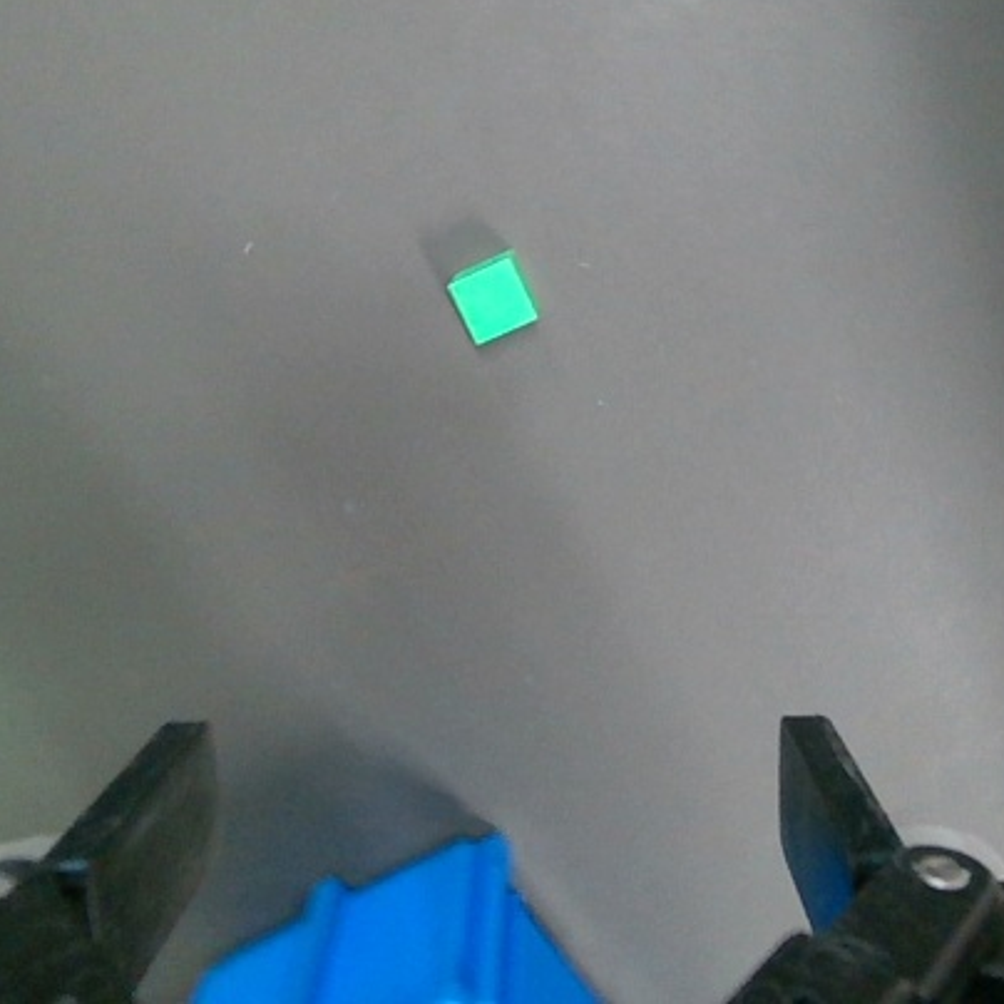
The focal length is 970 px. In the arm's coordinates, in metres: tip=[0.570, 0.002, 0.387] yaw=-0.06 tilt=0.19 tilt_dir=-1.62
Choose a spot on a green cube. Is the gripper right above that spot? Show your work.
Green cube: at (490, 294)
Where the gripper would land: (540, 335)
Error right in the image: about -0.026 m
Error up in the image: about 0.027 m
Image right, in the arm's axes = (cos(yaw), sin(yaw)) = (cos(-0.06), sin(-0.06)) = (0.998, -0.060)
Image up, in the arm's axes = (-sin(yaw), cos(yaw)) = (0.060, 0.998)
Move = error right * image right + error up * image up = -0.026 * (0.998, -0.060) + 0.027 * (0.060, 0.998) = (-0.024, 0.029) m
Goal = tip + move = (0.570, 0.002) + (-0.024, 0.029) = (0.546, 0.031) m
Length of the move = sqrt((-0.024)^2 + 0.029^2) = 0.038 m
Lined up (within 0.02 m)? 0.038 >= 0.02, so no
